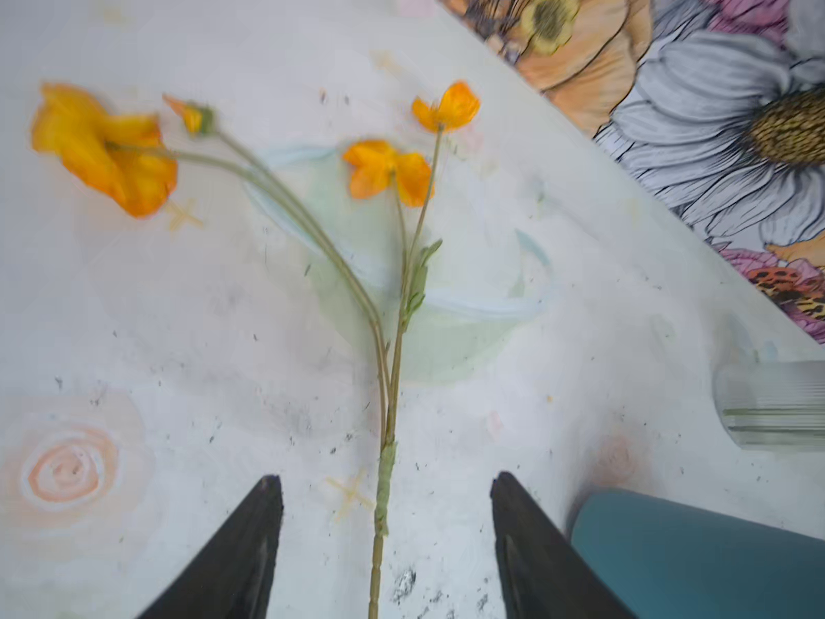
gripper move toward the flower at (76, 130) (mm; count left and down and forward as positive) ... [156, -80, 134]
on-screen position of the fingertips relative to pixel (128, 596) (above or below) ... above
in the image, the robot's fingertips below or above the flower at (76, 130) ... below
